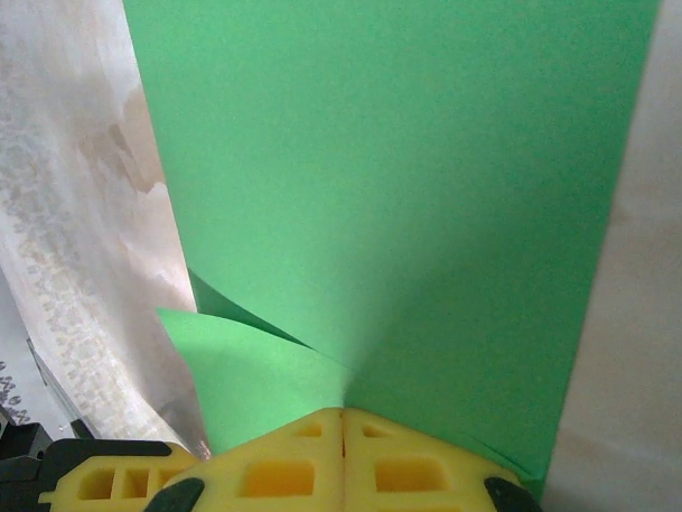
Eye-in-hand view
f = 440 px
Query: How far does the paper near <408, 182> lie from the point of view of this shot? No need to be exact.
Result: 62 millimetres
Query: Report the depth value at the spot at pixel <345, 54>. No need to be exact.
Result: 62 millimetres
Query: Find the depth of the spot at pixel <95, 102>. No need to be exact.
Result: 136 millimetres
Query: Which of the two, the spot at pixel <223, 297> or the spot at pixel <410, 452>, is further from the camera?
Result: The spot at pixel <223, 297>
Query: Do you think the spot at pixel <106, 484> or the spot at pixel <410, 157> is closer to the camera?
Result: The spot at pixel <410, 157>
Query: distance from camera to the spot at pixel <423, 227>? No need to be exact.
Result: 62 millimetres
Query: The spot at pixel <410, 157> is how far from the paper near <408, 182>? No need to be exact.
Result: 3 millimetres
